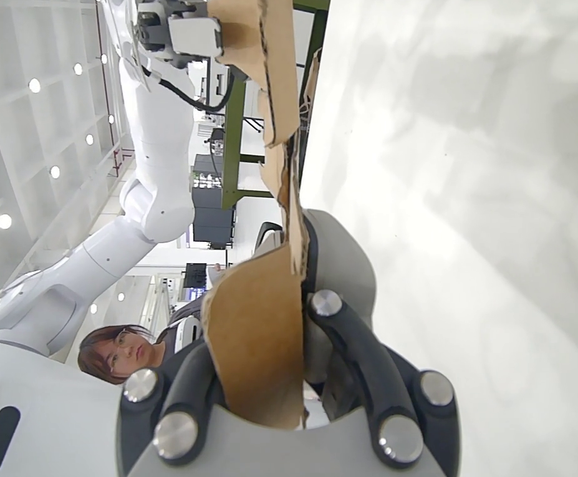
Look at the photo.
- the camera and the carton at x=259, y=337 more than 130 millimetres apart? (Y/N)
- N
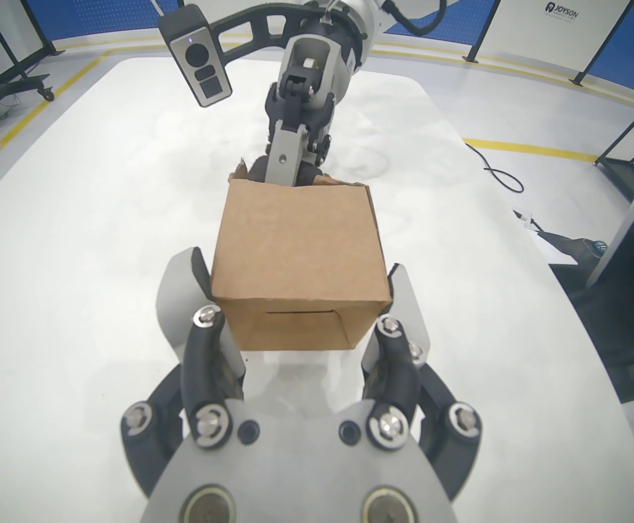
- the camera and the carton at x=297, y=247 more than 200 millimetres apart? (Y/N)
- N
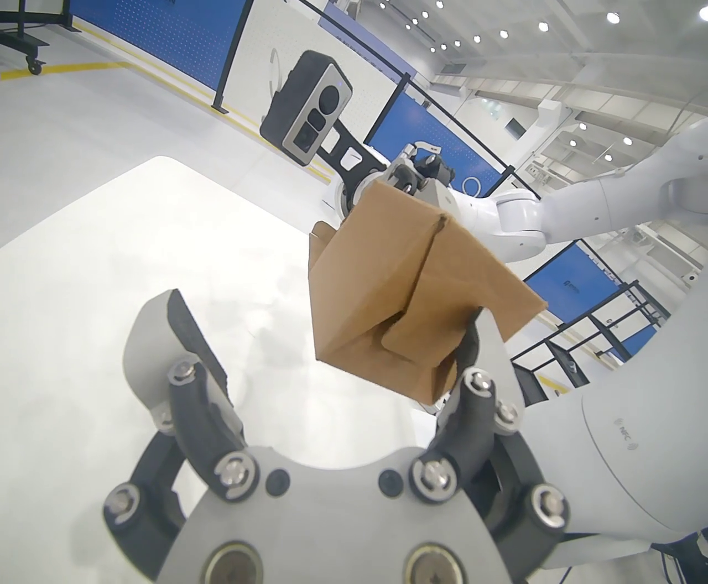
- the camera and the carton at x=409, y=288 more than 50 millimetres apart? (Y/N)
- Y
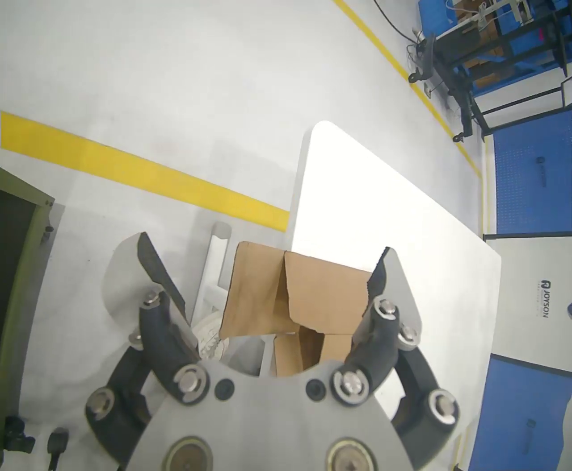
- the camera and the carton at x=308, y=298 more than 300 millimetres apart? (Y/N)
- N
